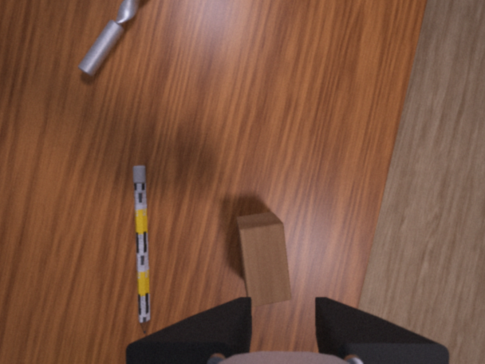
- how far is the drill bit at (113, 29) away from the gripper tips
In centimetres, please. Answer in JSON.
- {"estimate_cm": 23.2}
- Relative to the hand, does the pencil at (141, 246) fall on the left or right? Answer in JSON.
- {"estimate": "left"}
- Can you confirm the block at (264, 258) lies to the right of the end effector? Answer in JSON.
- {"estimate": false}
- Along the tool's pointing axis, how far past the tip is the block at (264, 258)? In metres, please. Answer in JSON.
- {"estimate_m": 0.080}
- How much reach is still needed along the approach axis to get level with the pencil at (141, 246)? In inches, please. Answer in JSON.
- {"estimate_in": 3.9}
